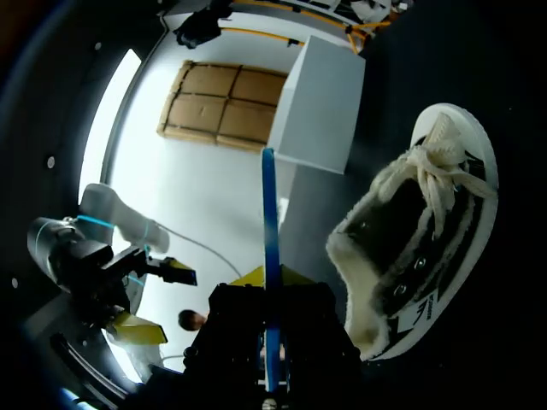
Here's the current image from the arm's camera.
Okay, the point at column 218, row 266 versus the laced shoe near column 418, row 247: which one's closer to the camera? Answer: the laced shoe near column 418, row 247
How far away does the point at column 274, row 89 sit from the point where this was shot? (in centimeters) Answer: roughly 133.9 cm
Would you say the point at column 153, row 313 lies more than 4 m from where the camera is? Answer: no
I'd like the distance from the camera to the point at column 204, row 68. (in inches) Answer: roughly 49.9 in
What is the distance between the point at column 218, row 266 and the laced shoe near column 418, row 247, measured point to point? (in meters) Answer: roughly 1.724 m
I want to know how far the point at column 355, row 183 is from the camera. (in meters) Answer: roughly 0.299 m
